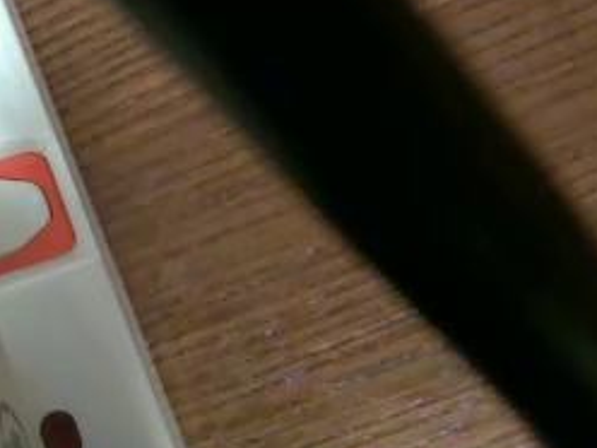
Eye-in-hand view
[request] Range to the surface at x=85, y=220?
[reply] about 10.9 centimeters
[request] In this picture, how far from the camera is the surface at x=564, y=251?
[reply] about 13.4 centimeters
[request] depth from camera for the surface at x=420, y=336
[reply] about 13.0 centimeters
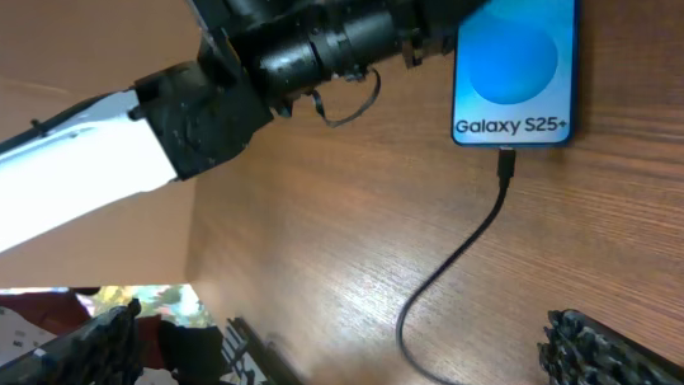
[request] Range to the surface at x=593, y=168?
[reply] about 25.1 centimeters
[request] In this picture, how far from the camera is the surface at x=244, y=225?
[reply] about 70.6 centimeters
[request] depth from camera for the surface at x=435, y=305
[reply] about 34.5 centimeters
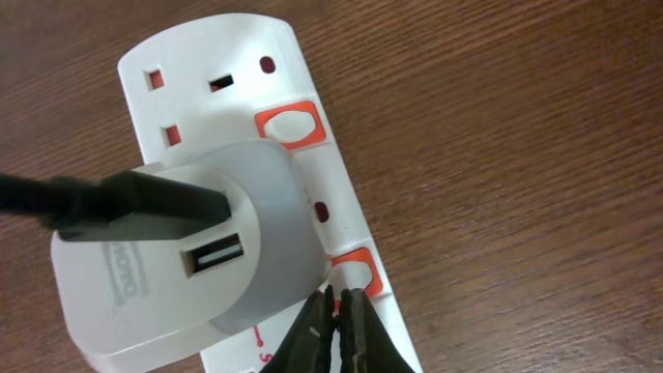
[request] Range to the surface at x=552, y=57?
[reply] about 13.2 centimeters
[request] In this picture, how far from the camera is the surface at x=121, y=319?
[reply] about 7.6 centimeters
[request] depth from camera for the surface at x=401, y=69
[reply] about 13.8 centimeters
